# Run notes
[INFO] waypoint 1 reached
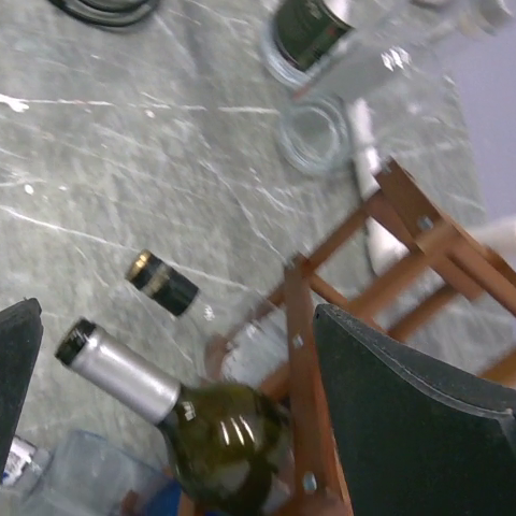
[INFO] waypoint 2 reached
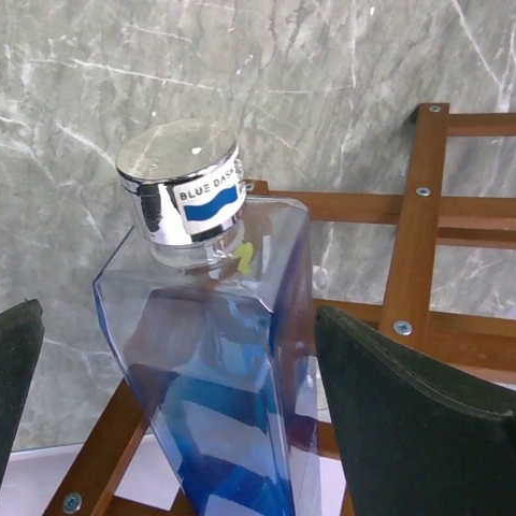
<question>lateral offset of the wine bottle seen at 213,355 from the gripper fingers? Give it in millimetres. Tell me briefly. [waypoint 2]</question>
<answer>Close to 12 mm right.</answer>
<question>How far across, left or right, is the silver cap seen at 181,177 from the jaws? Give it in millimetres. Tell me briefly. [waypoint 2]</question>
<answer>It's 3 mm right.</answer>
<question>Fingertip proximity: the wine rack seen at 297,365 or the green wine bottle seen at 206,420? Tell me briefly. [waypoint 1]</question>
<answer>The green wine bottle — that one's closer.</answer>
